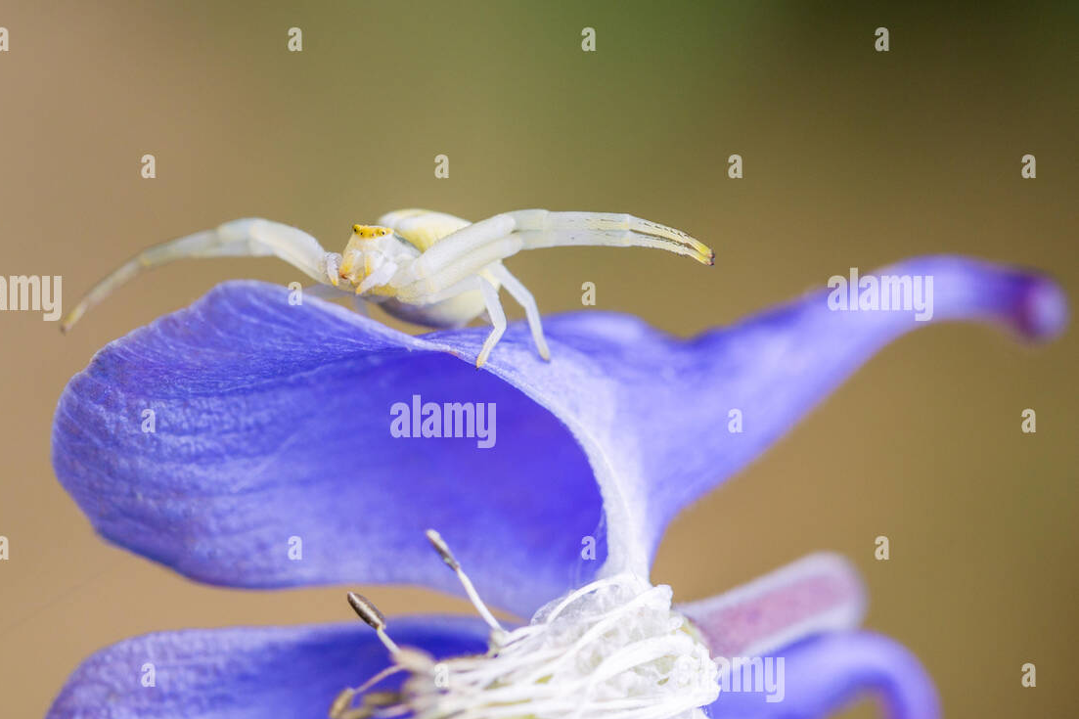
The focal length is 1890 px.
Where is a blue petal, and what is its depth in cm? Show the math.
Position in the image: (503, 502)
Endpoints: (61, 478), (1060, 326)
Apparent span = √((1060 − 61)² + (478 − 326)²) = 1010 px
Physical span ≈ 3.6 cm
Depth = focal length × physical span / apparent span = 1890 × 3.6 / 1010 = 6.7 cm
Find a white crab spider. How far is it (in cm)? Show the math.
Position in the image: (419, 259)
Endpoints: (73, 311), (709, 249)
Apparent span = √((709 − 73)² + (311 − 249)²) = 639 px
Physical span ≈ 2.2 cm
Depth = focal length × physical span / apparent span = 1890 × 2.2 / 639 = 6.5 cm
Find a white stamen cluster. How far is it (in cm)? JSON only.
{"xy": [518, 709], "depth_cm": 6.1}
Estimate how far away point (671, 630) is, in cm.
6.4
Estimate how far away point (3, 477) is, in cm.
9.0
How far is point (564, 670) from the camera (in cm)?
6.3
